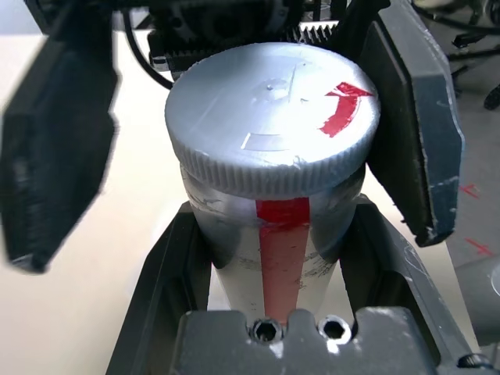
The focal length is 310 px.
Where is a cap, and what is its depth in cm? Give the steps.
Pixel: (269, 120)
Edges: (166, 121), (377, 121)
Apparent span = 377 − 166 = 211 px
Actual span ≈ 5.2 cm
Depth = focal length × actual span / apparent span = 310 × 5.2 / 211 = 7.6 cm
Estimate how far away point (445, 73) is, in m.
0.067
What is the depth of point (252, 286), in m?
0.110
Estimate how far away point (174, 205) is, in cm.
34.6
